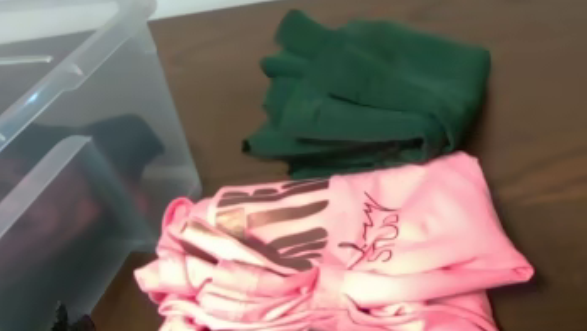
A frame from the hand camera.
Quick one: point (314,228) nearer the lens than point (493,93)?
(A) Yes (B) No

A

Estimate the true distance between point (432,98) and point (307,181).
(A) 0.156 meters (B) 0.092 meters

B

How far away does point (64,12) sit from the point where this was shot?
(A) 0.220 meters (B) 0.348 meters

B

